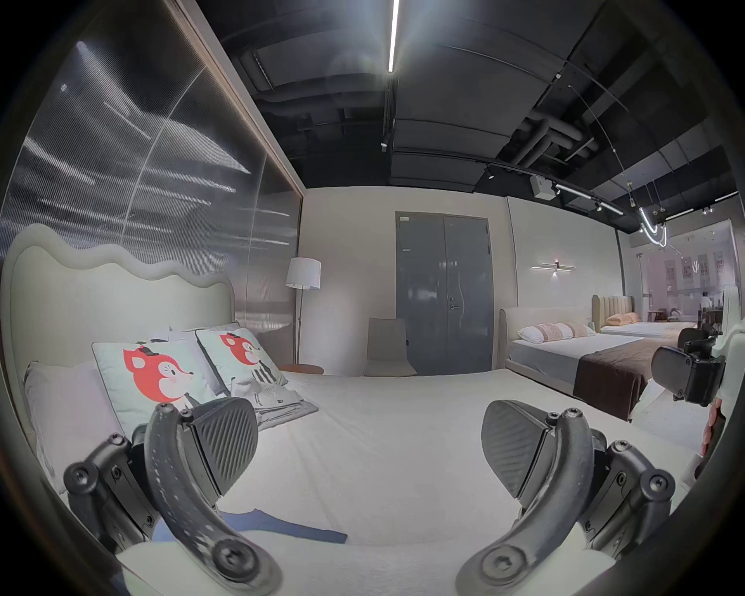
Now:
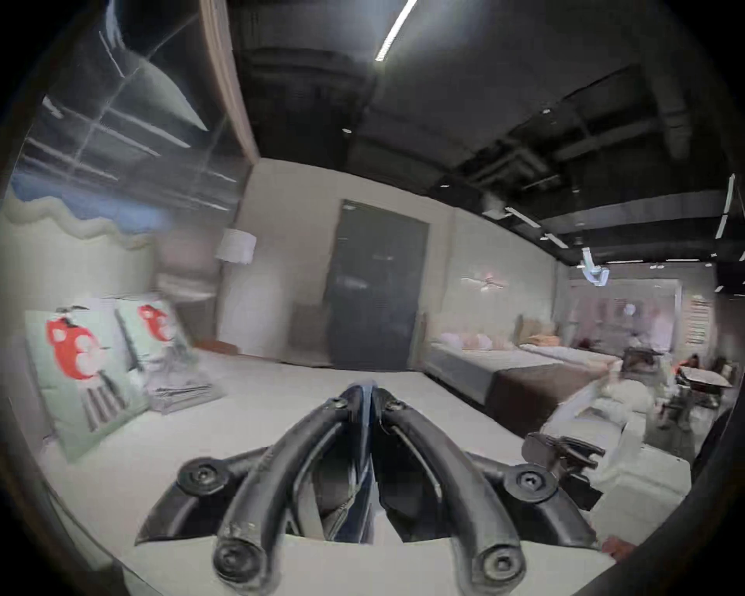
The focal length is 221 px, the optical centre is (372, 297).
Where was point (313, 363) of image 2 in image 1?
[399, 374]
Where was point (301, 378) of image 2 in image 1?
[390, 387]
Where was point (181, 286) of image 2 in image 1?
[260, 320]
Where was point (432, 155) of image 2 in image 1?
[470, 149]
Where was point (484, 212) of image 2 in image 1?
[536, 195]
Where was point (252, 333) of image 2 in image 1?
[332, 353]
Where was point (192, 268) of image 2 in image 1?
[266, 300]
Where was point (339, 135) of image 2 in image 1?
[379, 152]
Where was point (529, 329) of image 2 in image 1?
[606, 309]
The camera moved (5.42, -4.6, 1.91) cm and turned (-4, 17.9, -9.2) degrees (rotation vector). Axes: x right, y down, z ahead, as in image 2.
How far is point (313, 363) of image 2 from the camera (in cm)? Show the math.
Same point in image 1: (399, 374)
Lens distortion: small
Without the rotation = (399, 374) rotated by (4, -17.9, 9.2) degrees = (318, 356)
Parallax in y = 356 − 363 = -7 px, too small to triangulate
Depth ≈ 162.7 cm
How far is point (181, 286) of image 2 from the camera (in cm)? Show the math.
Same point in image 1: (260, 320)
Lens distortion: too large to triangulate
Depth ≈ 147.2 cm
